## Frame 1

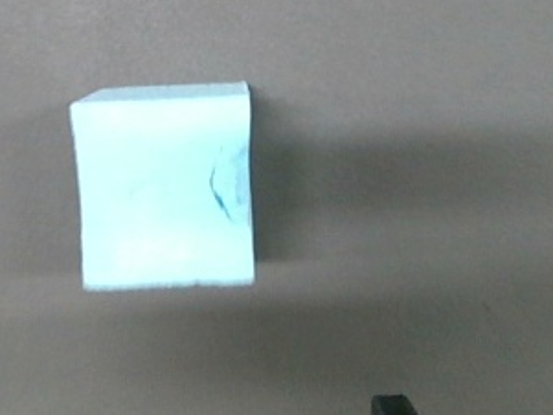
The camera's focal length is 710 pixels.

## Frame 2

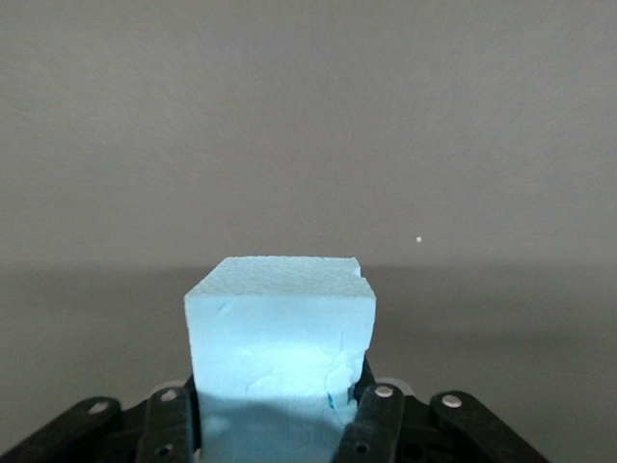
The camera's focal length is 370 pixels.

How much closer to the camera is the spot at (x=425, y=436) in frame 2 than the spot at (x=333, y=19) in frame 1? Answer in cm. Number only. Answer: 16.7
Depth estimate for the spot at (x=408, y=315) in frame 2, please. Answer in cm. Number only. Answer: 25.5
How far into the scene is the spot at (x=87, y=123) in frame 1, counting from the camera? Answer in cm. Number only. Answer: 22.1
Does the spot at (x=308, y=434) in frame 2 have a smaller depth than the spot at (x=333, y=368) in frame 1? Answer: Yes.
